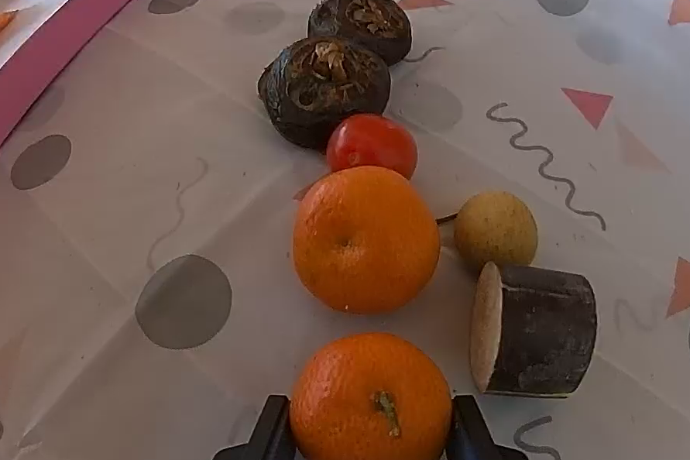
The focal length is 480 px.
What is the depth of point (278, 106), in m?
0.16
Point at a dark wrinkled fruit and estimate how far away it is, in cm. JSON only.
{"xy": [321, 81], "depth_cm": 15.9}
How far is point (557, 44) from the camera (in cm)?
21.2
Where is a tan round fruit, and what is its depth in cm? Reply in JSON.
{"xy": [493, 228], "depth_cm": 14.1}
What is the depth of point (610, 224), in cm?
16.4
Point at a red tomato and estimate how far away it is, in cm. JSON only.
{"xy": [364, 140], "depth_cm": 14.8}
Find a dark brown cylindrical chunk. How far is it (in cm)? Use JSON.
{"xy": [532, 322], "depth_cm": 11.0}
